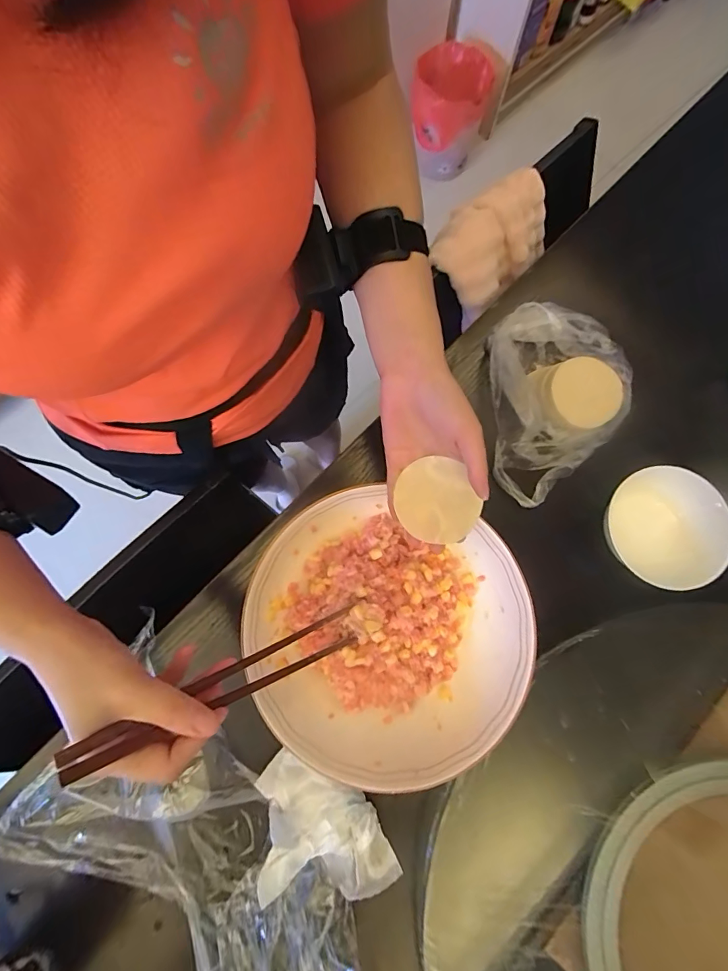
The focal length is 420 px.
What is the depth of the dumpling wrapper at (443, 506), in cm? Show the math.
Opposite edges: (392, 501), (483, 502)
Actual size: about 7.8 cm
Apparent size = sqrt((483 - 392)^2 + (502 - 501)^2) = 91 px
Distance = focal length * actual size / apparent size = 420 * 7.8 / 91 = 36.0 cm
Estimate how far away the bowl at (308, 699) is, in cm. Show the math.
Opposite edges: (383, 483), (383, 794)
Actual size: about 29.9 cm
Apparent size = 794 - 483 = 311 px
Distance = focal length * actual size / apparent size = 420 * 29.9 / 311 = 40.4 cm
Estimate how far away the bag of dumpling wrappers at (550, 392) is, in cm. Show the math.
Opposite edges: (534, 301), (534, 507)
Actual size: about 23.3 cm
Apparent size = 507 - 301 = 206 px
Distance = focal length * actual size / apparent size = 420 * 23.3 / 206 = 47.5 cm
